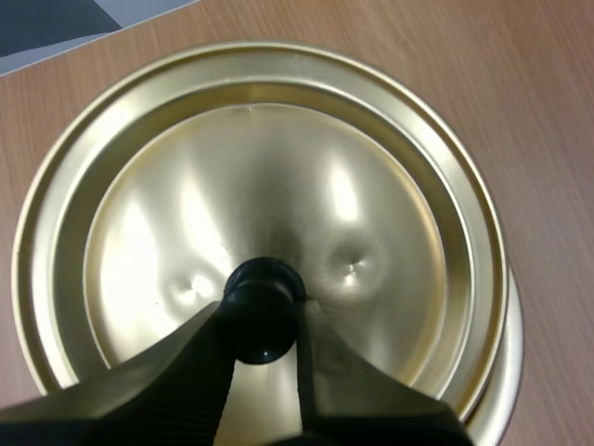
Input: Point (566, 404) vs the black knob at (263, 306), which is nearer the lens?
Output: black knob at (263, 306)
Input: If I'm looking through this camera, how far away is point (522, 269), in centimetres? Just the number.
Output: 20.0
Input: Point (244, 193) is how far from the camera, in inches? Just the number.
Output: 6.0
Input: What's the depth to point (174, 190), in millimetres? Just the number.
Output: 153
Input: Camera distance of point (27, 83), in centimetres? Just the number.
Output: 26.0
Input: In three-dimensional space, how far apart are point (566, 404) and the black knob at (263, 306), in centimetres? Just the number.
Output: 18.5
